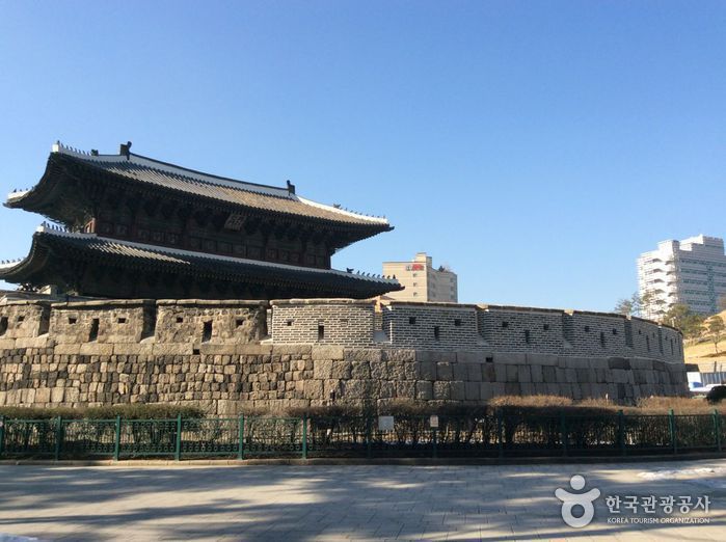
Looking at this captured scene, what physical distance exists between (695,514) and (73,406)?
14626 millimetres

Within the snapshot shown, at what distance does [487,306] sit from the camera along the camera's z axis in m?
16.8

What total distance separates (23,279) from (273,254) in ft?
28.9

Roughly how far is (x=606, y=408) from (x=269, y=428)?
24.4 ft

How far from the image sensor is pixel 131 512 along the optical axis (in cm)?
729

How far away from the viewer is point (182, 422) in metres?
12.2

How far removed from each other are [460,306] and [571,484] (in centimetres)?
772

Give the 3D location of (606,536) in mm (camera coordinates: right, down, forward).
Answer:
(2606, 2846, 6086)

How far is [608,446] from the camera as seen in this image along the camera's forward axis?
12.3 meters

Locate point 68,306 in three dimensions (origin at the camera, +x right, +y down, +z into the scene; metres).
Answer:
(-8.52, 1.03, 16.39)

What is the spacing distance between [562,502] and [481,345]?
8649 mm

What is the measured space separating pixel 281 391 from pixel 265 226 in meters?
9.05

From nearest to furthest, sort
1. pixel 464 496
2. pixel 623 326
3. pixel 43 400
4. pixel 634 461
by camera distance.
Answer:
pixel 464 496 → pixel 634 461 → pixel 43 400 → pixel 623 326

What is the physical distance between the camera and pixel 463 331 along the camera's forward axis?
16.2 metres

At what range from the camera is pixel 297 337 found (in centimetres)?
1565

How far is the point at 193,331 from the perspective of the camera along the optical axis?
15.9 m

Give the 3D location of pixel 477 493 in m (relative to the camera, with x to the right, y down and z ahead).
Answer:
(1.70, 3.32, 8.47)

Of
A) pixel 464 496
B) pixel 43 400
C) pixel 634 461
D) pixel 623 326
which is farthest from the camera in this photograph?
pixel 623 326

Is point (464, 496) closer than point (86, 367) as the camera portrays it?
Yes

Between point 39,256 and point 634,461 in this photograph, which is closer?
point 634,461

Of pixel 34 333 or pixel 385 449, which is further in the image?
pixel 34 333

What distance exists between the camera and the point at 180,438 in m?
12.0

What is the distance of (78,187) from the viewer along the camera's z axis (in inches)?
748
